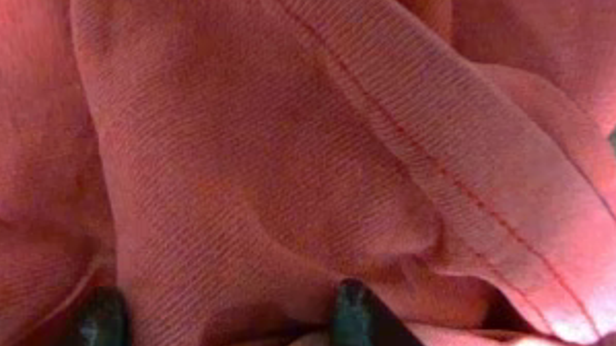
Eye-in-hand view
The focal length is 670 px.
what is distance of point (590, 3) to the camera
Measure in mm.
110 mm

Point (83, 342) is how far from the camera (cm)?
7.5 cm

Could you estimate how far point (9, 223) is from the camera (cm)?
10.1 cm

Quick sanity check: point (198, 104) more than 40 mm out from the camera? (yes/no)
Yes

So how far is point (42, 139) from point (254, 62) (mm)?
37 mm

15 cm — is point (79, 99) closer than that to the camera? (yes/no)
Yes

